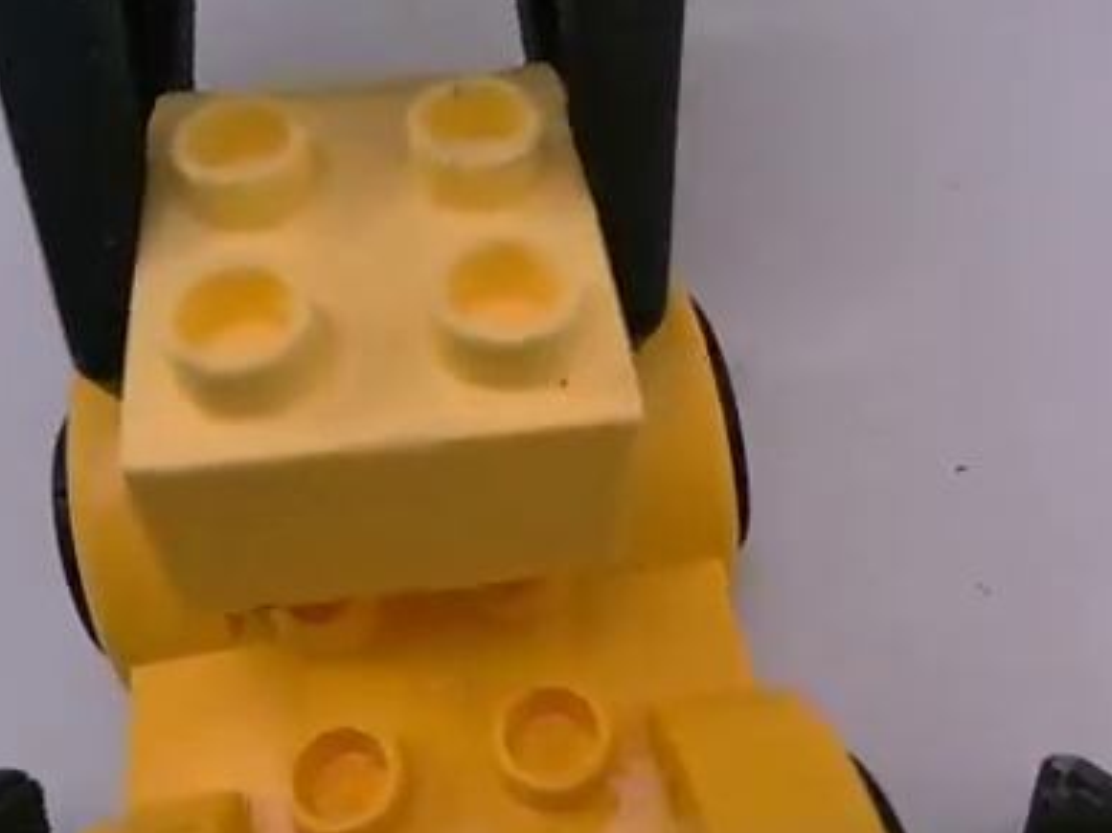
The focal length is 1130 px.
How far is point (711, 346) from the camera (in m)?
0.106
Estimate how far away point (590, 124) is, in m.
0.081
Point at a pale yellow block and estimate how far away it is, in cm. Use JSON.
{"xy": [383, 303], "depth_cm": 7.6}
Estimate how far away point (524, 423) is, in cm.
7.1
